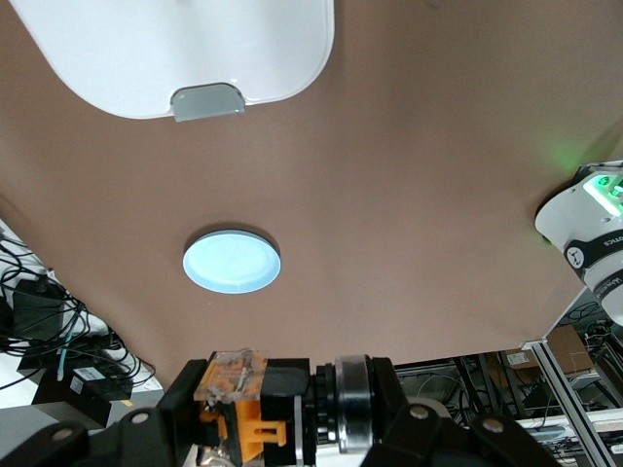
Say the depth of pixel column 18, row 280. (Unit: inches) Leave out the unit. 29.5
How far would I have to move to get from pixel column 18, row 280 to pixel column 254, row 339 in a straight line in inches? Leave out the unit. 21.3
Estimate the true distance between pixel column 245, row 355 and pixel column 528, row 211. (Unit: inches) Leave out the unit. 28.9
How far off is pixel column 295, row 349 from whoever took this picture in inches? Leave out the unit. 42.3
